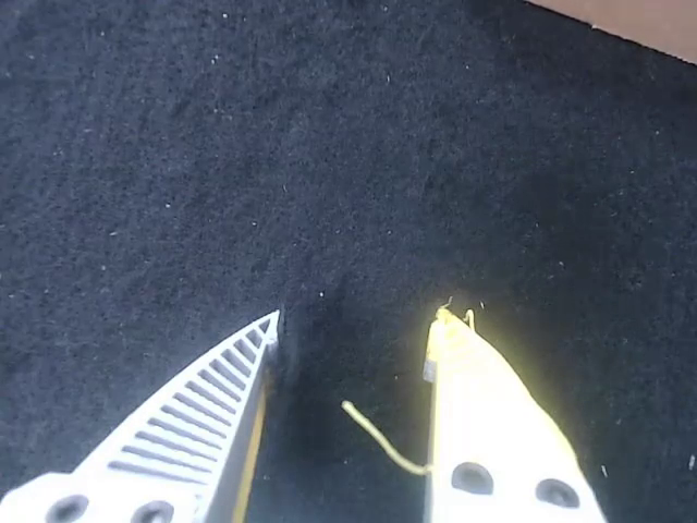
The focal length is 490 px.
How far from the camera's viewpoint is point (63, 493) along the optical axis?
0.244 feet

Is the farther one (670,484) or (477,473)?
(670,484)

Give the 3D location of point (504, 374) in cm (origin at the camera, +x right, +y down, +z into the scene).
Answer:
(3.5, 2.5, 10.4)

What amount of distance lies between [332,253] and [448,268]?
38mm

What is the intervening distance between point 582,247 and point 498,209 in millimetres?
30

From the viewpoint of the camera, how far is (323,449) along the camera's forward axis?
0.14 metres

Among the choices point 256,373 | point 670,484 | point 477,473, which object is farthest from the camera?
point 670,484

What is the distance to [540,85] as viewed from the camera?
176 millimetres

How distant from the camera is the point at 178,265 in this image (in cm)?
16.2

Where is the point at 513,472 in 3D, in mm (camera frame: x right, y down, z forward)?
(27, 33, 76)

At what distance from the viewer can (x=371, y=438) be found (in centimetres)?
14.6

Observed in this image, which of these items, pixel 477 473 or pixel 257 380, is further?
pixel 257 380

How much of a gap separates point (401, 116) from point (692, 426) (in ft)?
0.45

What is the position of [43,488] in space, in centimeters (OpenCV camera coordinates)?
(-4.4, 3.5, 7.5)

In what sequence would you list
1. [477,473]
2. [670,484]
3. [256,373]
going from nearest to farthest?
1. [477,473]
2. [256,373]
3. [670,484]

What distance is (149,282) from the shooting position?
0.16 meters

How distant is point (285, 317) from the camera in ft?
0.52

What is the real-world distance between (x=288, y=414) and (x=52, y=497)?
0.07 meters

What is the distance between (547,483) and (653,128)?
14.9 centimetres

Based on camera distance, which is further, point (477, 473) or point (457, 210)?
point (457, 210)

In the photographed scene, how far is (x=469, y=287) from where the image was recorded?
16.1 centimetres

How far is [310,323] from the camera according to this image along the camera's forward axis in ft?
0.52

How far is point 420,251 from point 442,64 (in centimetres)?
6.9
